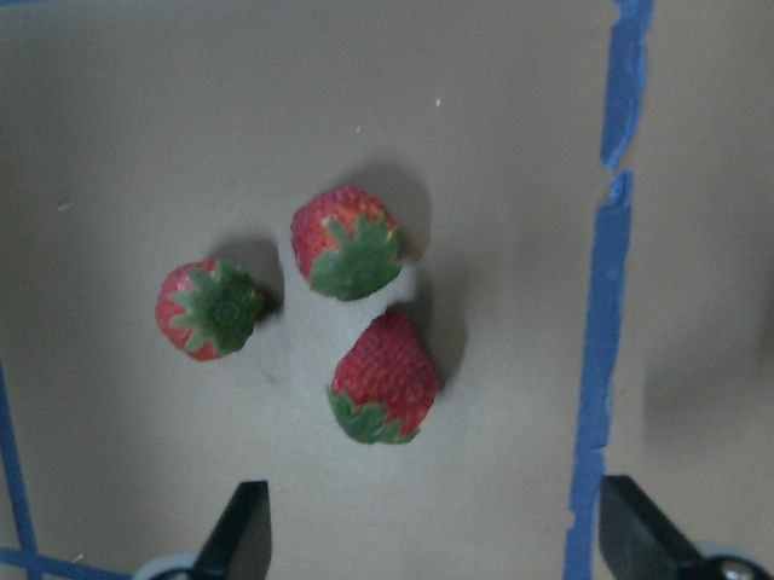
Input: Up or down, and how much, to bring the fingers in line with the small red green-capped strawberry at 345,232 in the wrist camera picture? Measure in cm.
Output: Just 7cm up.
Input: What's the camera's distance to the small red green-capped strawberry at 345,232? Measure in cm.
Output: About 15cm.
